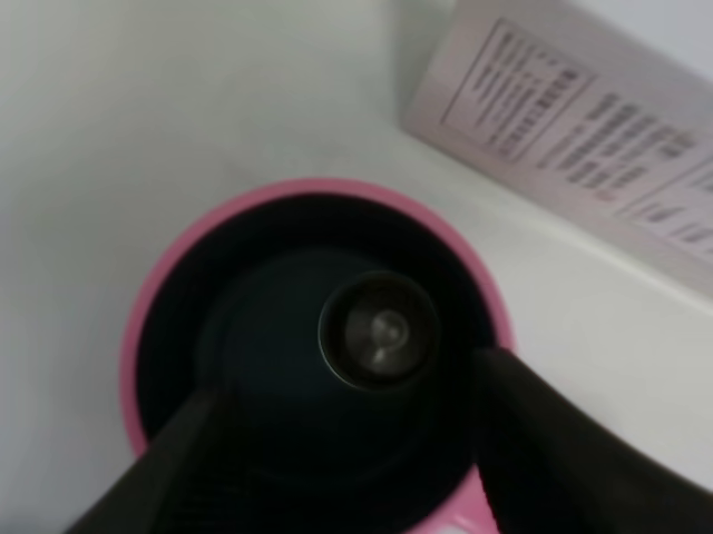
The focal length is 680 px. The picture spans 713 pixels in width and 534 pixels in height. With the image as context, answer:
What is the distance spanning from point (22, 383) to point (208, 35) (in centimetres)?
11.2

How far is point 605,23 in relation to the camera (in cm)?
11.7

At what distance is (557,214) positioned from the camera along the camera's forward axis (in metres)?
0.200

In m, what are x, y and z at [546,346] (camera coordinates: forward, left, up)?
(0.199, -0.055, -0.023)

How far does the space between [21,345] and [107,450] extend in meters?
0.037

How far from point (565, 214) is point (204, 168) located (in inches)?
4.15

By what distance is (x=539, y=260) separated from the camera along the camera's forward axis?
203 mm

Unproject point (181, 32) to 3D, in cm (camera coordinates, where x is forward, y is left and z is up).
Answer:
(20.0, 5.2, 6.9)

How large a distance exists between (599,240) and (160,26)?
144mm

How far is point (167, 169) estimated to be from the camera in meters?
0.196

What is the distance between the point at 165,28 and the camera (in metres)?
0.200

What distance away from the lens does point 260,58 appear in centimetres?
20.2

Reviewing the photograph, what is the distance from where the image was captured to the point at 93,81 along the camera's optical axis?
0.646 feet

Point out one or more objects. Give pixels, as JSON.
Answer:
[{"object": "small grey-brown capsule", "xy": [379, 329]}, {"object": "pink saucepan", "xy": [139, 323]}]

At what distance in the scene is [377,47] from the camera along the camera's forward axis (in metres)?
0.205
